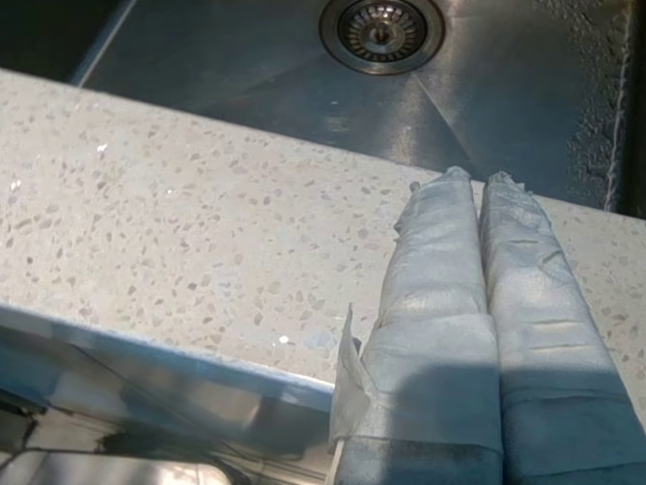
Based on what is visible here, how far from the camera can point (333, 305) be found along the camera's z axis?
0.751 feet

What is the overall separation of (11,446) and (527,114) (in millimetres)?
937

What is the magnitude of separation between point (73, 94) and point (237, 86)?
0.977 ft

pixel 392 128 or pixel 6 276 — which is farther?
pixel 392 128

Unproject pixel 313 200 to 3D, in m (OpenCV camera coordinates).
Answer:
(-0.003, -0.017, 0.250)

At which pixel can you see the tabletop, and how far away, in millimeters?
(83,201), 258 millimeters

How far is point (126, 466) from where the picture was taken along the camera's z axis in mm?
792

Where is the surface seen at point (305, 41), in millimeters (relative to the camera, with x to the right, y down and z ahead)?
(-15, -188, 586)

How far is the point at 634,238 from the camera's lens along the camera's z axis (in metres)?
0.230

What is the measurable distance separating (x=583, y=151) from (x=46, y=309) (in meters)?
0.426

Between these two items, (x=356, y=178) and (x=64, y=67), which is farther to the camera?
(x=64, y=67)

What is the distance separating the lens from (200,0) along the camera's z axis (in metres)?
0.616

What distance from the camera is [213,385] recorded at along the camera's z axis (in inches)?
9.59

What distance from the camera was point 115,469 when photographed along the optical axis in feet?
2.602

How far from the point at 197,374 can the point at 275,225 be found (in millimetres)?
62

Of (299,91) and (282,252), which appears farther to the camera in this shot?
(299,91)

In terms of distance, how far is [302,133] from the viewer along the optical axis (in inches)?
21.22

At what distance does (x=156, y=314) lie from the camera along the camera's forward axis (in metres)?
0.235
